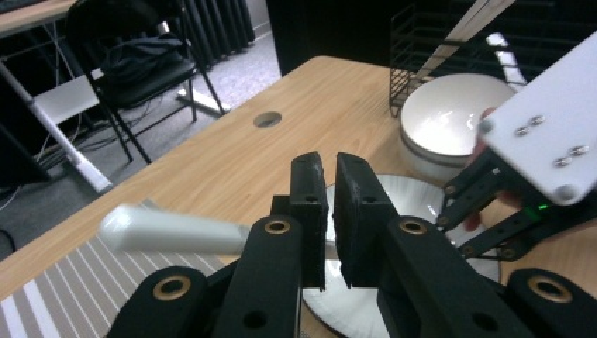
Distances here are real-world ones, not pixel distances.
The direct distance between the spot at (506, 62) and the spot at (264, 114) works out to 362 mm.
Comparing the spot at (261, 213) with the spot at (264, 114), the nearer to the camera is the spot at (261, 213).
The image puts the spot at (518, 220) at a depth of 187 mm.
